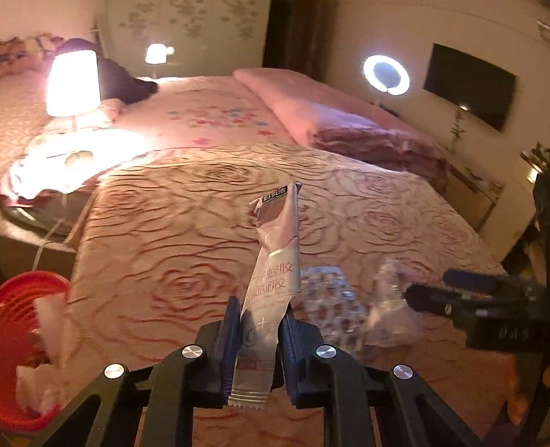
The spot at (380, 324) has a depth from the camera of 0.171 m.
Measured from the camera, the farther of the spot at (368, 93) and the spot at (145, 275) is the spot at (368, 93).
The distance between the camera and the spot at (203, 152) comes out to 0.413 m.
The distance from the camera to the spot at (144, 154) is 0.661 m.
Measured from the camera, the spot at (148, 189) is 0.280 m away.
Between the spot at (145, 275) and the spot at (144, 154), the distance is 0.602 m.
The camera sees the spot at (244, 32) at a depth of 2.746 m.
